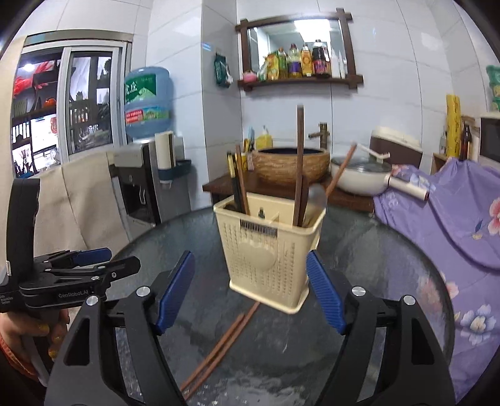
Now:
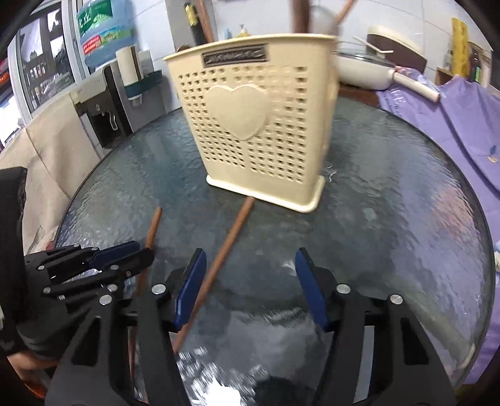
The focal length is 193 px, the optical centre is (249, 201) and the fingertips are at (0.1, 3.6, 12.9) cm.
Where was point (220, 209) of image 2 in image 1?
[236, 305]
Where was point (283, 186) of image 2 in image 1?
[279, 297]
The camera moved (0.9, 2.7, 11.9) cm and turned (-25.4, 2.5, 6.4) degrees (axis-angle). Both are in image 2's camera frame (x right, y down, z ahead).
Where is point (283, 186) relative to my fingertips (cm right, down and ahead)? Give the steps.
Same point in image 1: (279, 297)
Lens distortion: too large to triangulate
Depth by eye: about 17.6 cm
Right of the camera = (x - centre x) * depth / focal length = (283 - 249) * 17.6 / 193 = 3.1 cm
Down from the camera = (y - centre y) * depth / focal length = (186 - 201) * 17.6 / 193 = -1.4 cm
From the fingertips = (right, down, depth) - fingertips = (3.1, -1.4, 17.6) - (0.1, 3.6, 12.9) = (3.0, -5.0, 4.7) cm
Between the fingers? no
